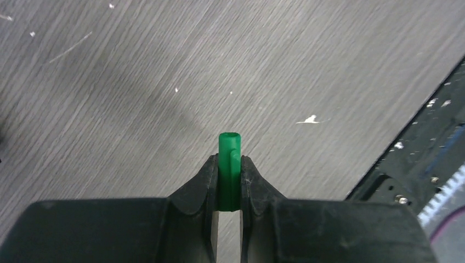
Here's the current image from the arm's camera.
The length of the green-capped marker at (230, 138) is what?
about 0.038 m
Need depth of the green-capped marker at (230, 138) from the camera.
about 0.111 m
